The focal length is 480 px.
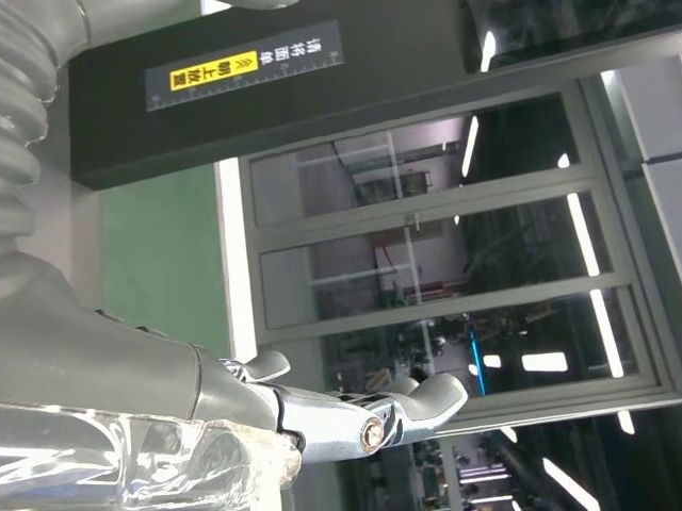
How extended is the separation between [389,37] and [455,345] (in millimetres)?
2800

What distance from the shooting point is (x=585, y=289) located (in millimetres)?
2829

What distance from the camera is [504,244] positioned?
10.334ft

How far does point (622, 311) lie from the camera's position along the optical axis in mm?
2750

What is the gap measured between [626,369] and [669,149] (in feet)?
4.255

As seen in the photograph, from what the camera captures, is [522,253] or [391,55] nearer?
[391,55]

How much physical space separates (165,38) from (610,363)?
2956 mm

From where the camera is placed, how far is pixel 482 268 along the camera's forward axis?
3151mm

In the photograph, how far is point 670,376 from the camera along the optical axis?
8.353ft

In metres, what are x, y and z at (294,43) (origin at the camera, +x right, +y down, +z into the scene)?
(-0.047, -0.218, 0.482)

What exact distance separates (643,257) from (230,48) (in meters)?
2.993

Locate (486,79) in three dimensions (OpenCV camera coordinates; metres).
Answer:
(0.136, -0.165, 0.439)

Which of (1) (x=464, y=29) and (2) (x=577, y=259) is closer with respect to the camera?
(1) (x=464, y=29)

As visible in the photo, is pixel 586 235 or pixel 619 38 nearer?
pixel 619 38

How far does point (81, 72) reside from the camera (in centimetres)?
54.4

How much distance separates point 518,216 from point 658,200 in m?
0.796

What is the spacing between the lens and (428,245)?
329.0cm

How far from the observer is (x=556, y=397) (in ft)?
8.725

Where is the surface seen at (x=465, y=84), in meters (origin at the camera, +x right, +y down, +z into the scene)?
(0.118, -0.162, 0.446)

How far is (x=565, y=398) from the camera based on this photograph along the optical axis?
2652mm

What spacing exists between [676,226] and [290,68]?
9.350 feet
